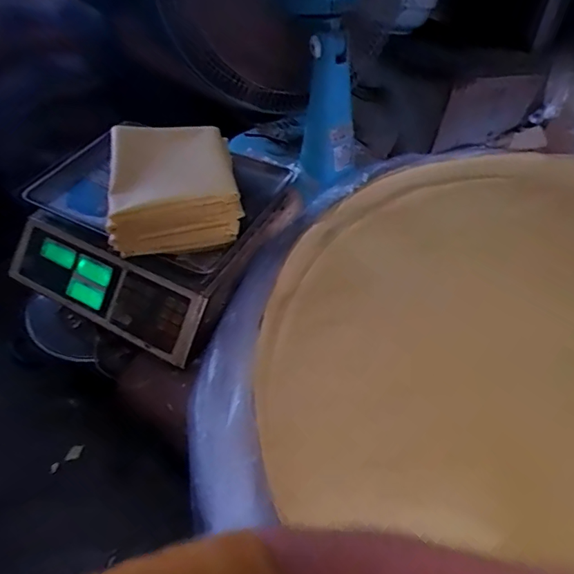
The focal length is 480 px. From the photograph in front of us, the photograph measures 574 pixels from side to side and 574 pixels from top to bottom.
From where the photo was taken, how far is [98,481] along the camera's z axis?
1.037 metres

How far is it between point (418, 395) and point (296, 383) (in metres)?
0.142

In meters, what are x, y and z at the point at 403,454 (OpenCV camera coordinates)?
(0.133, 0.192, 0.548)

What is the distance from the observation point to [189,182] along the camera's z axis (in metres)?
0.661

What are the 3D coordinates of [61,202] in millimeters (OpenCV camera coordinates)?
(-341, -127, 724)

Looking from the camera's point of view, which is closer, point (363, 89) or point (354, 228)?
point (354, 228)

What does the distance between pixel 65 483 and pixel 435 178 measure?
95.7 centimetres

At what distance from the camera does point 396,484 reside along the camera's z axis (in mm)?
543

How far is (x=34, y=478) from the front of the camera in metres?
1.004

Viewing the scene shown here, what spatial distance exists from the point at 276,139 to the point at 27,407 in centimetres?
77.4

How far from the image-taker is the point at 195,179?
666 mm

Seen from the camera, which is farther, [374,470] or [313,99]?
[313,99]

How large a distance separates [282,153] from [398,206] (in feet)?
0.807

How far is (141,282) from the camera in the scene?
0.635 m

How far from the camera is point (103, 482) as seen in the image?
1041mm

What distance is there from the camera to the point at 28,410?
3.392 feet

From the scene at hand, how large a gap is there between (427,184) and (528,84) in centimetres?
30.8

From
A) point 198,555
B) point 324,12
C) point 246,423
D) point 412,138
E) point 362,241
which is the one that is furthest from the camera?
point 412,138

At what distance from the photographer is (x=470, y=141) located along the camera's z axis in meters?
0.903

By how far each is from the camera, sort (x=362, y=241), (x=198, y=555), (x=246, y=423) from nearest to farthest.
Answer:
(x=198, y=555) < (x=246, y=423) < (x=362, y=241)

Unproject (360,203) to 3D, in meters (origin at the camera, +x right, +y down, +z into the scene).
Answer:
(0.121, -0.138, 0.792)

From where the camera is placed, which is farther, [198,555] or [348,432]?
[348,432]

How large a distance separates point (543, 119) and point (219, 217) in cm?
68.3
